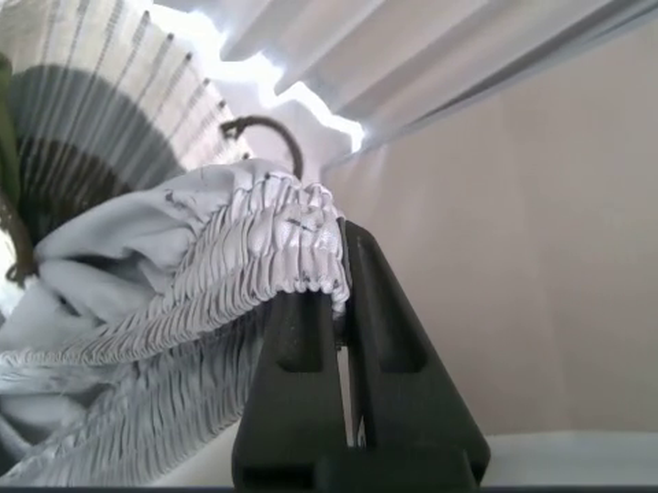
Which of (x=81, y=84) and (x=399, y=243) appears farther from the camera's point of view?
(x=399, y=243)

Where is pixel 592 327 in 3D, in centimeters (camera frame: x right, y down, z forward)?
(46.9, 14.6, 82.2)

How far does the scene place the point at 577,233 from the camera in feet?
2.917

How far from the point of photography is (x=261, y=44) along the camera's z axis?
1196 mm

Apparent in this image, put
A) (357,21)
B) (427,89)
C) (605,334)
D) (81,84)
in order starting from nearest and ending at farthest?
1. (81,84)
2. (605,334)
3. (357,21)
4. (427,89)

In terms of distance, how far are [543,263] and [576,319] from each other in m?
0.125

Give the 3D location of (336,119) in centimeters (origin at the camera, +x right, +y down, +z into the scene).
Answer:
(2.3, -42.0, 147.3)

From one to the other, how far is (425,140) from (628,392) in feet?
2.388

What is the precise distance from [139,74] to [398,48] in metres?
0.805

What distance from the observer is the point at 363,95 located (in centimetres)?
137.3

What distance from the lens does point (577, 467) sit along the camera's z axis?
77.5 centimetres

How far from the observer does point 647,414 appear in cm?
73.4

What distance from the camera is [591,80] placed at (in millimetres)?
970

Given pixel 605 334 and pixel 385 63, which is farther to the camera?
pixel 385 63

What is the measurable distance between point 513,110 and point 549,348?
21.71 inches

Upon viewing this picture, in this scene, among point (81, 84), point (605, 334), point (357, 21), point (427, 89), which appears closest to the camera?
point (81, 84)

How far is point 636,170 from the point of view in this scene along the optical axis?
2.820 ft

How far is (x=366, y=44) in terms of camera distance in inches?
47.05

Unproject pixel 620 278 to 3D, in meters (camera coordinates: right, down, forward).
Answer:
(0.515, 0.057, 0.821)

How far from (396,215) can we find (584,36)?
623 mm

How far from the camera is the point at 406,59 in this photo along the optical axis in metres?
1.241

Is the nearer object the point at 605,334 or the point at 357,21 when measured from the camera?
the point at 605,334

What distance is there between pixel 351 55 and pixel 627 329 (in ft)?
3.014
